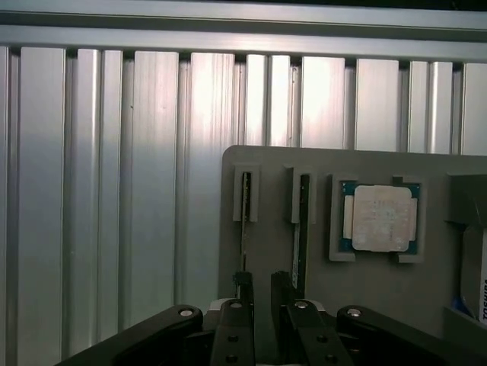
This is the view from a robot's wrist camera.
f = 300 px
depth of the square silver processor chip located at <383, 226>:
19.5 cm
width across the square silver processor chip located at <383, 226>:
4.7 cm
